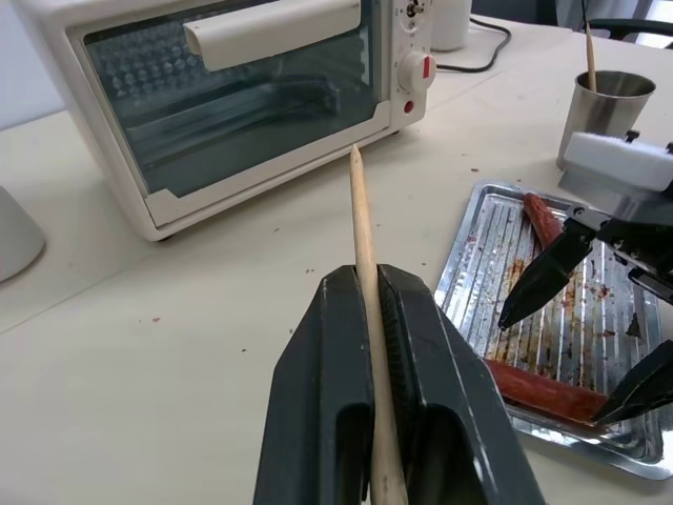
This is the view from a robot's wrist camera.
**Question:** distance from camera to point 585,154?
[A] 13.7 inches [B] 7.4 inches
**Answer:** B

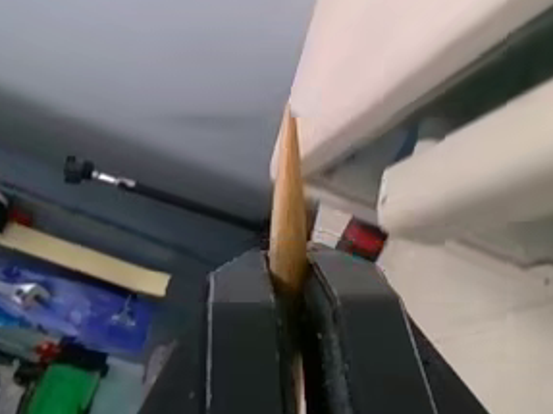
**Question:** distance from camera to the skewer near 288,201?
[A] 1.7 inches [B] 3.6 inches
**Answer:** B

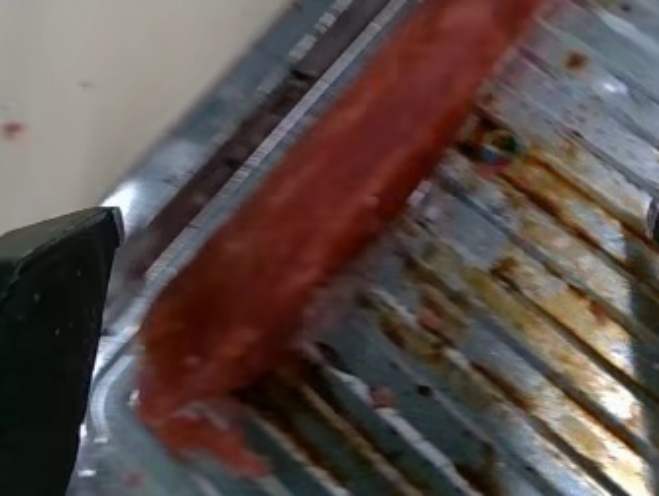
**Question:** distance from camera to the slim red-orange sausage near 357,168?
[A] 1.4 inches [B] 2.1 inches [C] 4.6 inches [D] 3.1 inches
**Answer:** C

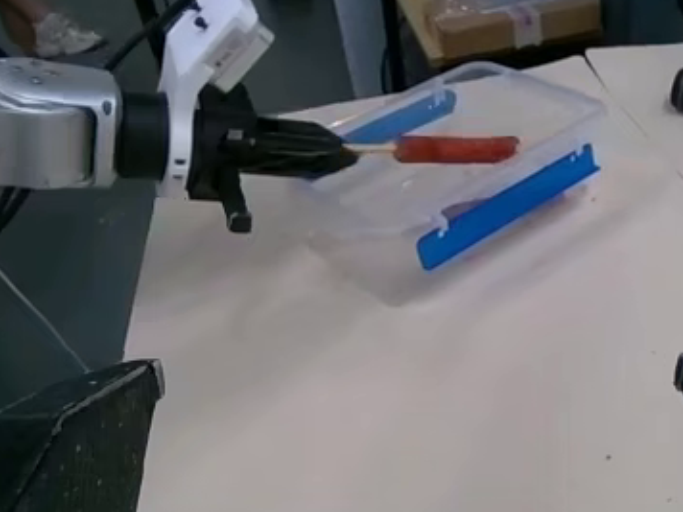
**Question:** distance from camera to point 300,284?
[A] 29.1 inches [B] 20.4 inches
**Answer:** B

